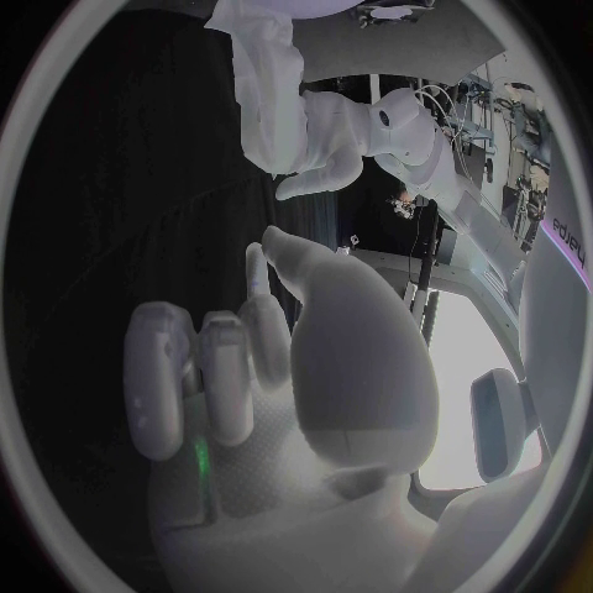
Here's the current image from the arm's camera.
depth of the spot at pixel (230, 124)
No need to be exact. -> 21 in
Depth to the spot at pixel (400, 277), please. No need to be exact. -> 82 in
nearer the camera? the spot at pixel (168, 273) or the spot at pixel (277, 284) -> the spot at pixel (168, 273)
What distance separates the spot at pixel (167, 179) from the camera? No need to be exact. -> 15 in
